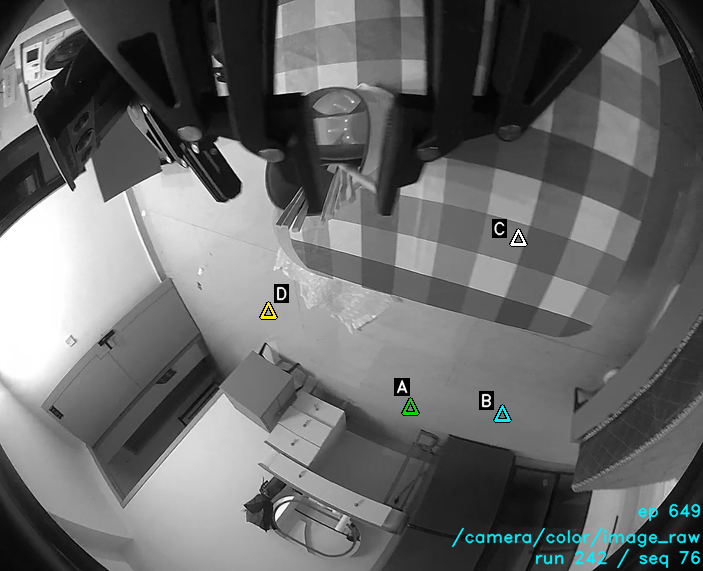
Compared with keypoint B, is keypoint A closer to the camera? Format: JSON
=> {"value": false}
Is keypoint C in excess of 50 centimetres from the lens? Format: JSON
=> {"value": false}
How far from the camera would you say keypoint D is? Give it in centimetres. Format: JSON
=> {"value_cm": 152}
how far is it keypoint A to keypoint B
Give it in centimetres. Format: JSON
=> {"value_cm": 54}
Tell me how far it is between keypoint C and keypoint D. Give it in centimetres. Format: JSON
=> {"value_cm": 142}
